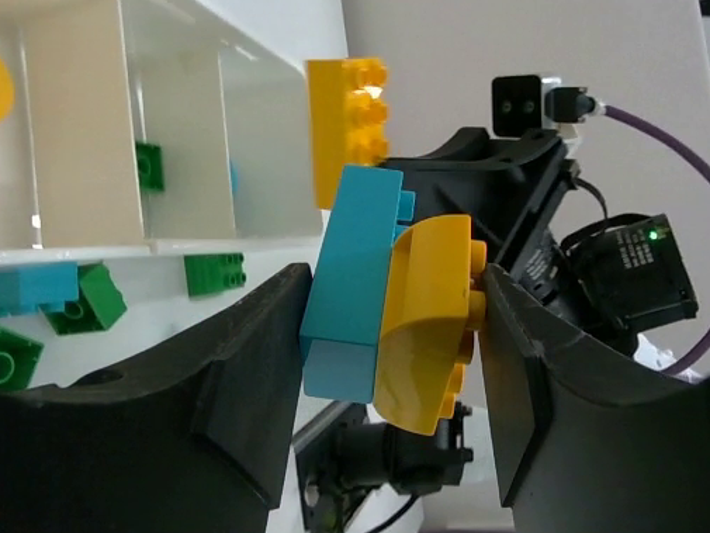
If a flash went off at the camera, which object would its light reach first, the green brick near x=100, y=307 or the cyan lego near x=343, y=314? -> The cyan lego
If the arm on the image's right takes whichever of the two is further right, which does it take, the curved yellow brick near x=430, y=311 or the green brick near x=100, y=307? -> The curved yellow brick
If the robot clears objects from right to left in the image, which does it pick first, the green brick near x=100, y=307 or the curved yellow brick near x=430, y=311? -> The curved yellow brick
